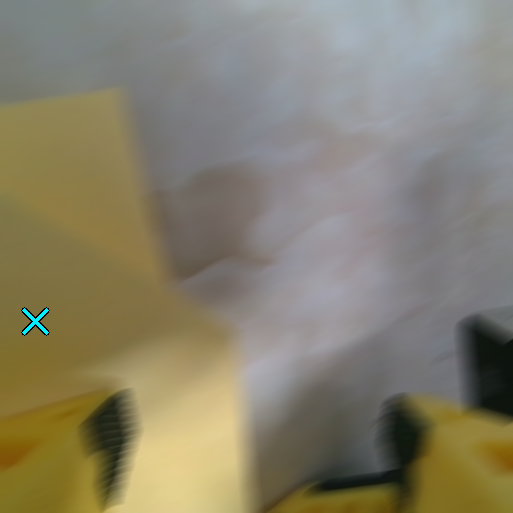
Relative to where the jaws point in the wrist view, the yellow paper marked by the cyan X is 29 mm up.
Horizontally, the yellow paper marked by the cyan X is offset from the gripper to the left.
